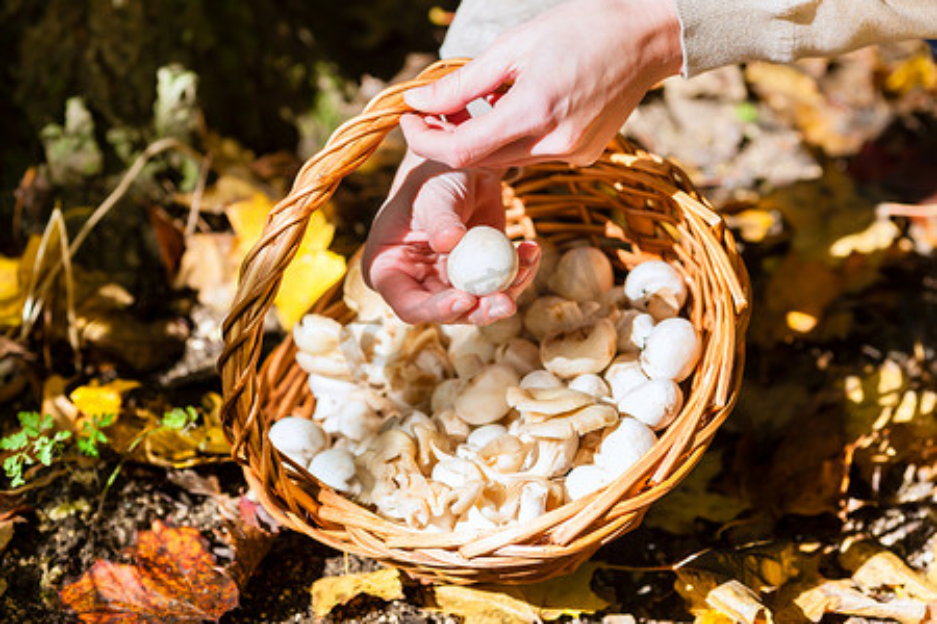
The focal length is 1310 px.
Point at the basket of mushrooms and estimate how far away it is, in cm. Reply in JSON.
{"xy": [498, 387], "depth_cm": 83.1}
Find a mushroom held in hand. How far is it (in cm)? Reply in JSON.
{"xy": [482, 263], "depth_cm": 74.8}
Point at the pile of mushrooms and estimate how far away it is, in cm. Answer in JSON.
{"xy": [494, 396], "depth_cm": 82.7}
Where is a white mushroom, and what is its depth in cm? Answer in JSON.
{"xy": [546, 400], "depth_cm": 79.8}
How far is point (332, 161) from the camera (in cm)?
76.8
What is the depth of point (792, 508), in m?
0.869
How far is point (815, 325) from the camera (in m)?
0.992
